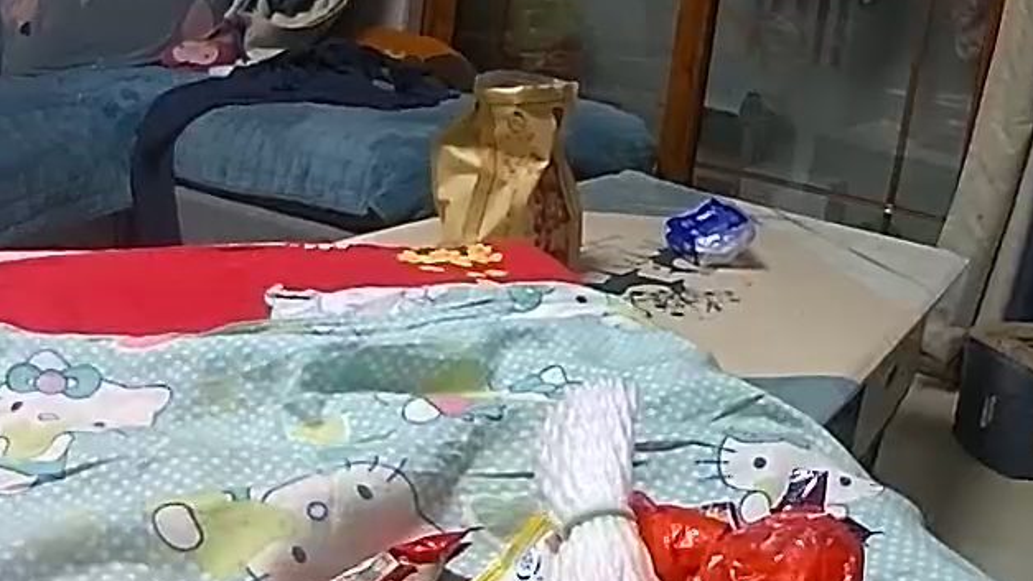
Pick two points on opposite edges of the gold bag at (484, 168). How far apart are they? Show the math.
Real size ~ 16.6 cm
Endpoints: (432, 168), (569, 168)
Apparent size = 569 - 432 = 137 px
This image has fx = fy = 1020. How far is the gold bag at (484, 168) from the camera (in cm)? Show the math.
Depth = focal length * real size / apparent size = 1020 * 16.6 / 137 = 123.6 cm
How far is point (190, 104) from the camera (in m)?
2.092
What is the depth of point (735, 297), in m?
1.320
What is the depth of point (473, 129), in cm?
117.5
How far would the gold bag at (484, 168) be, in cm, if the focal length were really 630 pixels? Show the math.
Depth = focal length * real size / apparent size = 630 * 16.6 / 137 = 76.3 cm
